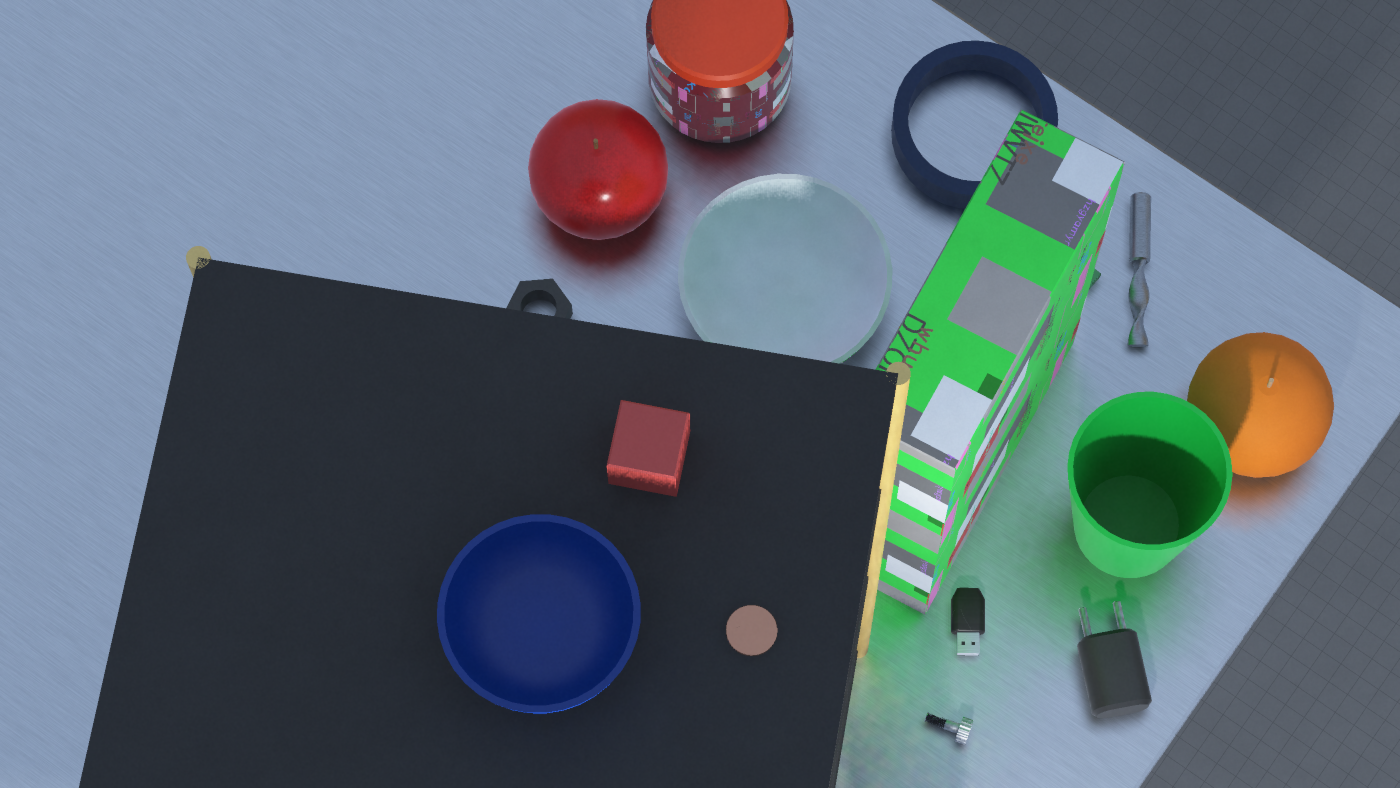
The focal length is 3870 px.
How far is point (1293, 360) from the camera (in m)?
2.087
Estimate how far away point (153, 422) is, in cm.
215.3
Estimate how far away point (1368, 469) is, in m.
2.872
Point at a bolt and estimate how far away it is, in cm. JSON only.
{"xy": [953, 726], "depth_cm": 209.0}
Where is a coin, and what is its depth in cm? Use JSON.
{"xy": [751, 630], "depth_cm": 158.9}
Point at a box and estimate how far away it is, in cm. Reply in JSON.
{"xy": [990, 341], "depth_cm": 185.5}
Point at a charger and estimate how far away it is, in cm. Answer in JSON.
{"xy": [1113, 668], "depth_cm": 208.3}
